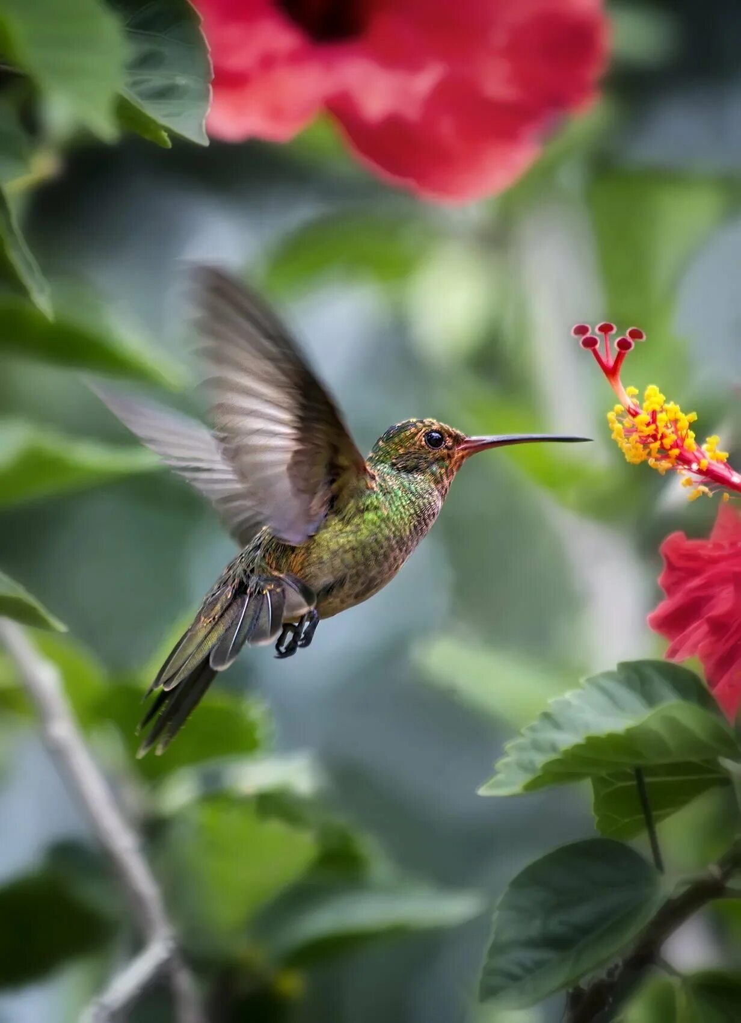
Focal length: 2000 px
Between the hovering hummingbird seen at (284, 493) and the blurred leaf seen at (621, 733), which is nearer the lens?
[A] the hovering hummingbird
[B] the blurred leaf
[B] the blurred leaf
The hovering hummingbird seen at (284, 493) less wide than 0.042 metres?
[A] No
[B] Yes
[A] No
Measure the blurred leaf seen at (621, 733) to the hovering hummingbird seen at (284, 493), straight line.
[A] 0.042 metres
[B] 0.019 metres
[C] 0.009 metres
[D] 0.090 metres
[D] 0.090 metres
